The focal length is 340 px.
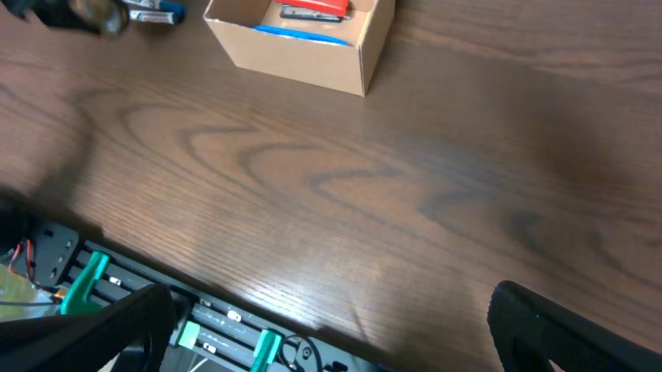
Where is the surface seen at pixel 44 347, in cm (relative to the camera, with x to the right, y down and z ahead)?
(-5.1, 3.0, 6.0)

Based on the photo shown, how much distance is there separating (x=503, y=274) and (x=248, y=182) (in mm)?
310

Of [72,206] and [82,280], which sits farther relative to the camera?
[72,206]

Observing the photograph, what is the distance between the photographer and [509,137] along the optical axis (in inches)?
15.45

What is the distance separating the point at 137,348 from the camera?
0.278 feet

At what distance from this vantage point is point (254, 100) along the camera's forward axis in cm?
45.5

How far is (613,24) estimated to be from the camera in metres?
0.41

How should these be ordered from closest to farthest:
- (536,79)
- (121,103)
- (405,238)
(405,238), (536,79), (121,103)

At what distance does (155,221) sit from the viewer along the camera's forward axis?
428mm

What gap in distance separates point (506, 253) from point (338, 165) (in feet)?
0.69

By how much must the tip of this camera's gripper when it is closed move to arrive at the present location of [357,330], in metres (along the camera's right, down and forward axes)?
(0.032, 0.122, 0.264)

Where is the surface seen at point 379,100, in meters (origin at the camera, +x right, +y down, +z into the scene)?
(0.065, -0.107, 0.429)

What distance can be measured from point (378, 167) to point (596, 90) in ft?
0.90

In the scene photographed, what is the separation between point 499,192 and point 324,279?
8.66 inches

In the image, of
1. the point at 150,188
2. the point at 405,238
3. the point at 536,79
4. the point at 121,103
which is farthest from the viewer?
the point at 121,103

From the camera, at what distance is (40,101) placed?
0.51 meters

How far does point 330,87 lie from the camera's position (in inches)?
17.33

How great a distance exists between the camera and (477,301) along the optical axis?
0.35 meters

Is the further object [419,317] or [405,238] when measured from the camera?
[405,238]

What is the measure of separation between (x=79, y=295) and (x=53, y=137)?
252 mm

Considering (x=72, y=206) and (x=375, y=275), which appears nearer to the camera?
(x=375, y=275)

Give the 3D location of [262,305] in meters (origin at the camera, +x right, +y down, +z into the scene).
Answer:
(-0.075, 0.137, 0.380)

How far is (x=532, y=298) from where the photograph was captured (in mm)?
79

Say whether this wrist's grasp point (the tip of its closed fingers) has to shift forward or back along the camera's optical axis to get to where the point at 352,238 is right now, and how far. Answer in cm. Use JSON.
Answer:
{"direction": "forward", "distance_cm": 29.2}

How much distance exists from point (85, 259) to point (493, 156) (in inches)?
19.94

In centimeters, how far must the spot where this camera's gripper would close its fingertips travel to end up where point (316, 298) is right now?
29.5

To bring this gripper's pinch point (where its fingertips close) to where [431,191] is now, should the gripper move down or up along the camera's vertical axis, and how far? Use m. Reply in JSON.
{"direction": "up", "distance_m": 0.027}
